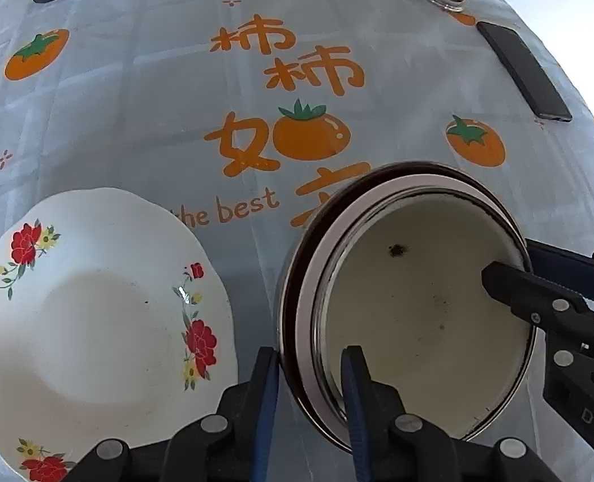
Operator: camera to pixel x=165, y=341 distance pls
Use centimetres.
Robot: 17.5 cm
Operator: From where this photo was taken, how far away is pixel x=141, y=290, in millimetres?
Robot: 183 mm
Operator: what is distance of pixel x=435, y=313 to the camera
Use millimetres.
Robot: 161 mm
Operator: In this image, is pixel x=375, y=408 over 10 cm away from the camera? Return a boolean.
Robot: false
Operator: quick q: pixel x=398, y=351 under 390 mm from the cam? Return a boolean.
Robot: true
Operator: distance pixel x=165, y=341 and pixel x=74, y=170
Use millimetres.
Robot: 157 mm
